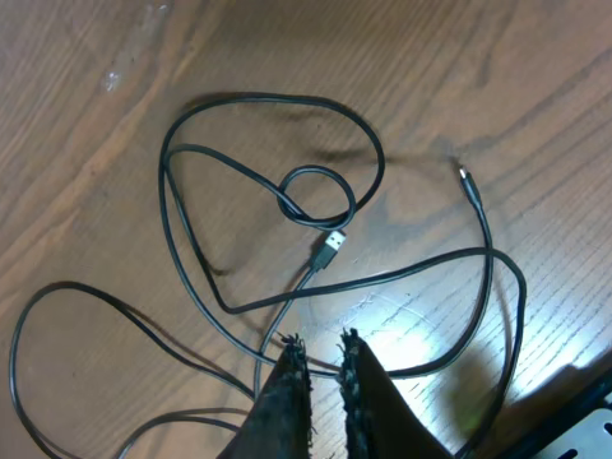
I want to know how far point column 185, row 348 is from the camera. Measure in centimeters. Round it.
36 centimeters.
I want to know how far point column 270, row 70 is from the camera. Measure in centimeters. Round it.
31 centimeters.
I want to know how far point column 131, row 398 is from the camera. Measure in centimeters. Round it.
38 centimeters.
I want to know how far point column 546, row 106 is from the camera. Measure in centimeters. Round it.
28 centimeters.
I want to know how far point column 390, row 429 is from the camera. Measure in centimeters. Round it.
6 centimeters.
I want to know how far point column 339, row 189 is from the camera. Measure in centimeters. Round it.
31 centimeters.
